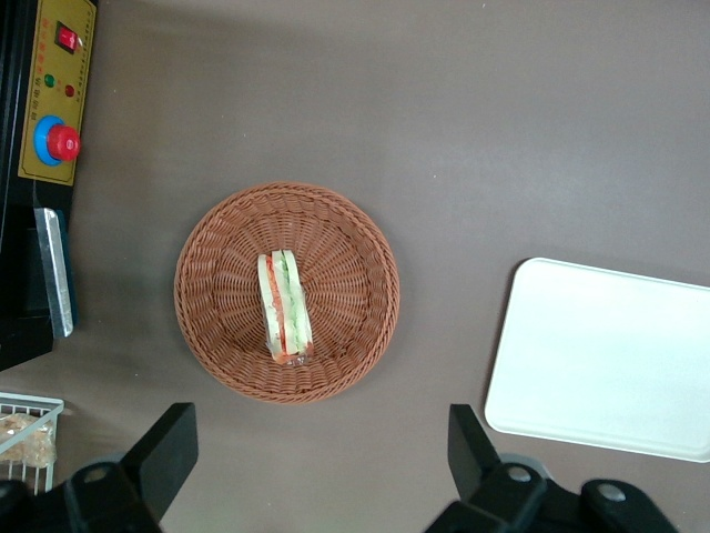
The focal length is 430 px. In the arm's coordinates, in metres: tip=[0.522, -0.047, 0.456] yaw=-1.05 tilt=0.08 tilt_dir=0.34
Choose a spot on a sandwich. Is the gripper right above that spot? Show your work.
Sandwich: at (290, 335)
Going straight down, the gripper lands at: (343, 281)
Offset right in the image ≈ -0.064 m
Offset up in the image ≈ -0.055 m
Image right, in the arm's axes = (cos(yaw), sin(yaw)) = (cos(-1.05), sin(-1.05)) = (0.498, -0.867)
Image up, in the arm's axes = (-sin(yaw), cos(yaw)) = (0.867, 0.498)
Move = offset right × image right + offset up × image up = -0.064 × (0.498, -0.867) + (-0.055) × (0.867, 0.498) = (-0.080, 0.028) m
Goal = tip + move = (0.522, -0.047) + (-0.080, 0.028) = (0.442, -0.019) m
Distance to move = √((-0.080)² + 0.028²) = 0.085 m
Lined up (within 0.02 m)? 0.085 ≥ 0.02, so no
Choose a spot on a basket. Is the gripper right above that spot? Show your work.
Basket: at (344, 254)
Going straight down, the gripper lands at: (343, 281)
Offset right in the image ≈ 0.002 m
Offset up in the image ≈ 0.036 m
Image right, in the arm's axes = (cos(yaw), sin(yaw)) = (cos(-1.05), sin(-1.05)) = (0.498, -0.867)
Image up, in the arm's axes = (-sin(yaw), cos(yaw)) = (0.867, 0.498)
Move = offset right × image right + offset up × image up = 0.002 × (0.498, -0.867) + 0.036 × (0.867, 0.498) = (0.032, 0.016) m
Goal = tip + move = (0.522, -0.047) + (0.032, 0.016) = (0.554, -0.031) m
Distance to move = √(0.032² + 0.016²) = 0.036 m
Lined up (within 0.02 m)? 0.036 ≥ 0.02, so no
